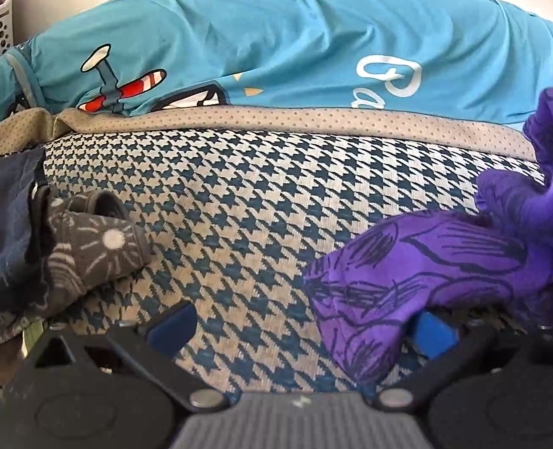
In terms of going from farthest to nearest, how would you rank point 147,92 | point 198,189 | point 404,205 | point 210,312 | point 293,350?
1. point 147,92
2. point 198,189
3. point 404,205
4. point 210,312
5. point 293,350

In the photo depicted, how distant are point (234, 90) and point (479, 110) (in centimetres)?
28.3

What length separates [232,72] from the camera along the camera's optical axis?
0.34 m

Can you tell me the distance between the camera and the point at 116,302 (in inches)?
8.34

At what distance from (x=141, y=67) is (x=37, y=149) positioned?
0.18m

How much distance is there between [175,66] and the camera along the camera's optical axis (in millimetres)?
357

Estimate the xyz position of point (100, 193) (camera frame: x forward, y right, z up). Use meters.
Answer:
(0.236, -0.147, 0.026)

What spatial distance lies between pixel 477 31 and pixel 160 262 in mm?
390

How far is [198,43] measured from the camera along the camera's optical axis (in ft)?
1.08

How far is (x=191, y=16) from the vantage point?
1.039 ft

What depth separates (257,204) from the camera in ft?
0.86

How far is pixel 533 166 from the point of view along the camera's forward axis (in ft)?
0.88

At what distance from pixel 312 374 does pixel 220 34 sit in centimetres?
35.5

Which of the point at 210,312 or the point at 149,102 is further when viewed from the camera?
the point at 149,102

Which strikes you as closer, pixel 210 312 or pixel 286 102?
pixel 210 312

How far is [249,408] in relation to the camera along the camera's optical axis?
58 mm

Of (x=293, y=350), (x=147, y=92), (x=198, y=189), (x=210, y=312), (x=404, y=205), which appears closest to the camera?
(x=293, y=350)

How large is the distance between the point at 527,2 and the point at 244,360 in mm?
535

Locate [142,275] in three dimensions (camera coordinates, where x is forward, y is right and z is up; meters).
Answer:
(0.215, -0.097, -0.037)

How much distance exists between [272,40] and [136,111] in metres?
0.20

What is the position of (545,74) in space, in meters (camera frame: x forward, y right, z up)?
(0.243, 0.312, 0.181)

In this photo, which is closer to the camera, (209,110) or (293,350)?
(293,350)

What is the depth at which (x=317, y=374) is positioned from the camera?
6.66 inches
